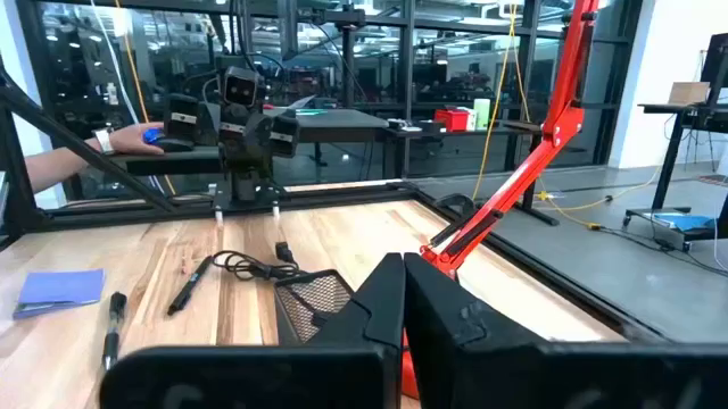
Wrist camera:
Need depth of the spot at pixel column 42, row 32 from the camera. 2875 mm
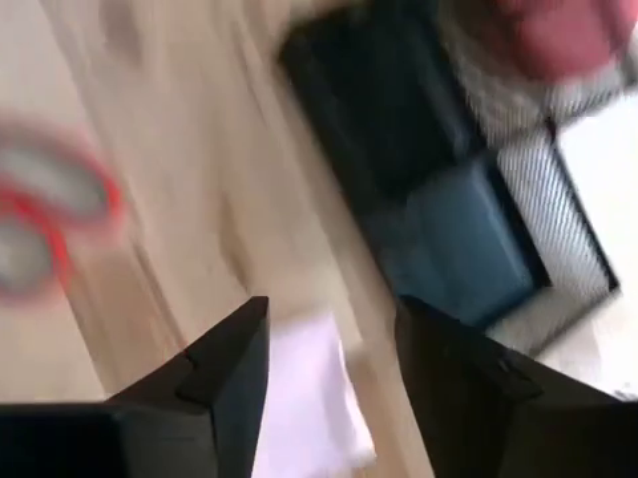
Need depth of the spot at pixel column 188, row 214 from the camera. 208 mm
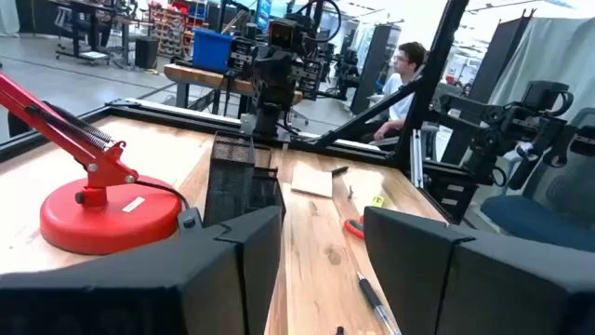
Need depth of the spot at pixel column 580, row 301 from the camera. 42 mm
